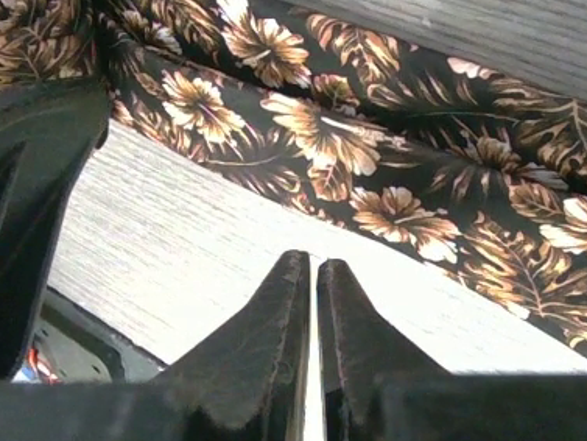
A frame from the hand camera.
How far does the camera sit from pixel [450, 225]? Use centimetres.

13.7 centimetres

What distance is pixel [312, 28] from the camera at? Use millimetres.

136 millimetres

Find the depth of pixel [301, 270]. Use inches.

5.4 inches

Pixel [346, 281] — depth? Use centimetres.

12.5 centimetres

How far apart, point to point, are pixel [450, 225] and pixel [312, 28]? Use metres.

0.049 metres

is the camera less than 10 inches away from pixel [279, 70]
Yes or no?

yes

